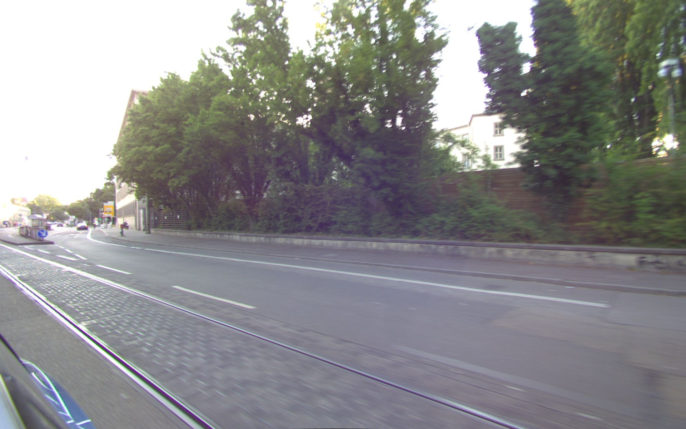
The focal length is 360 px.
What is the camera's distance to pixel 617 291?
24.0 ft

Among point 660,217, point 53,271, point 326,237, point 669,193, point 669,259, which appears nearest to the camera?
point 669,259

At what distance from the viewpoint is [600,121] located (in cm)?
1000

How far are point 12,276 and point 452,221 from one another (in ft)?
45.1

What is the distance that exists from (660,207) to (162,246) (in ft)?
85.0

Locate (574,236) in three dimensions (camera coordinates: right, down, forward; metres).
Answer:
(6.95, 0.67, 10.45)

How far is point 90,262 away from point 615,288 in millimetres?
16524

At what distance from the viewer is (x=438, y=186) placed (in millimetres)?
16219

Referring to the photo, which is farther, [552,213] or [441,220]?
[441,220]

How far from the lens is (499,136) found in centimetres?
6093

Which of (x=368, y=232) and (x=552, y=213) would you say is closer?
(x=552, y=213)

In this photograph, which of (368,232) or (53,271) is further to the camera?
(368,232)

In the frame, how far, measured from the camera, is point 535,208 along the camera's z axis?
527 inches

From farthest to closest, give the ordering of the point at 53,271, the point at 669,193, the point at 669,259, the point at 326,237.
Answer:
the point at 326,237 → the point at 53,271 → the point at 669,193 → the point at 669,259

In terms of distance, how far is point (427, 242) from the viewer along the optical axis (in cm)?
1277

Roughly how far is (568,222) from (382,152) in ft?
21.7

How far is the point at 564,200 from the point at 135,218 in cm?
5606

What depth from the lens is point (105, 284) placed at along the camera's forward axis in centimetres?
848

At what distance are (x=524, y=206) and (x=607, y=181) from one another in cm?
265

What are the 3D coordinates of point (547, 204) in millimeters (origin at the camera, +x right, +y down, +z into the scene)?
(6817, -279, 11574)

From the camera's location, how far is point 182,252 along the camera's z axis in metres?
19.9

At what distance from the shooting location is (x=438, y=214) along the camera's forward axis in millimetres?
13911

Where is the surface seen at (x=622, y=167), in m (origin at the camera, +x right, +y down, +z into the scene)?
(7.71, -1.21, 9.66)
